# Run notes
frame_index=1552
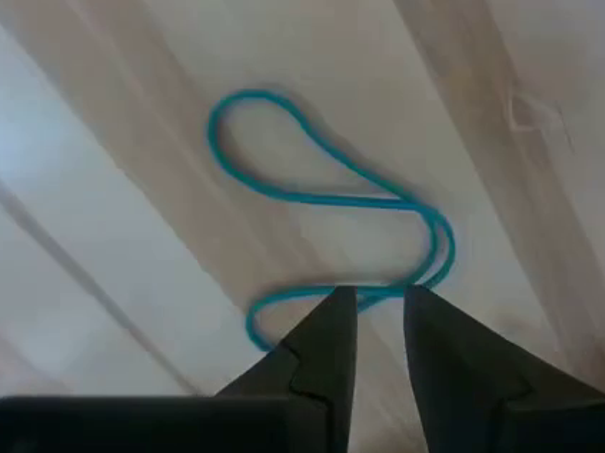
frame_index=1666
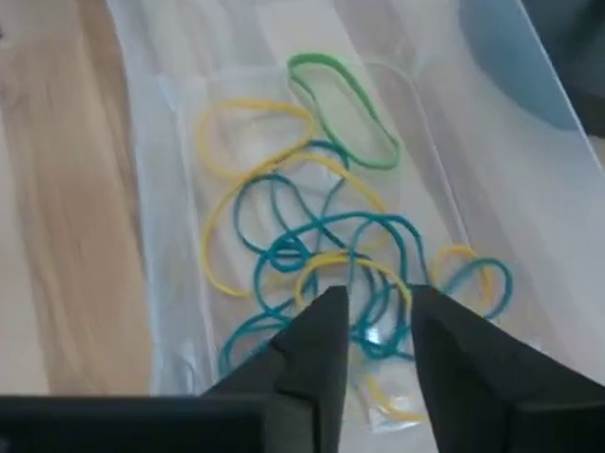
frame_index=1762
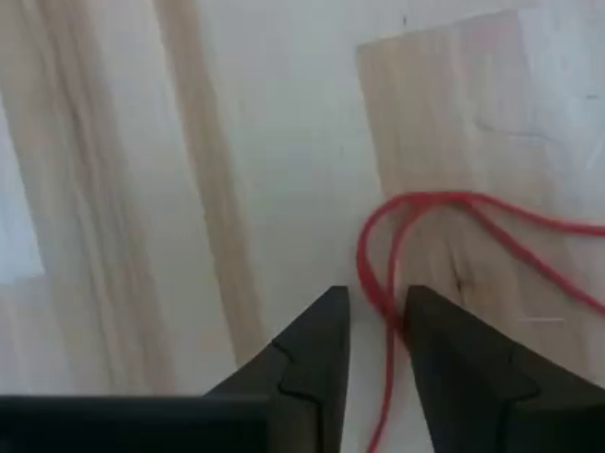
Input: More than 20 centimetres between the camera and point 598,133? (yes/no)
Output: no
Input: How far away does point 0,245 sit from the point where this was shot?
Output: 12.0 centimetres
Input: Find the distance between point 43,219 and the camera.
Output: 11.8 centimetres
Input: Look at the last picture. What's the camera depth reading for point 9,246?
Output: 11.9 centimetres
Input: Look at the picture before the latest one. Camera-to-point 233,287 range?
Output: 19.7 centimetres
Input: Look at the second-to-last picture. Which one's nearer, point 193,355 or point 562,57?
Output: point 193,355
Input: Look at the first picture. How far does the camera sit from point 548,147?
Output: 12.6 centimetres
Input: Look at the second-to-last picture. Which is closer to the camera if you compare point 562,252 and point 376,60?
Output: point 562,252
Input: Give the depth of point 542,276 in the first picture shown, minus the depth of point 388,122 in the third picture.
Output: 4.1 centimetres
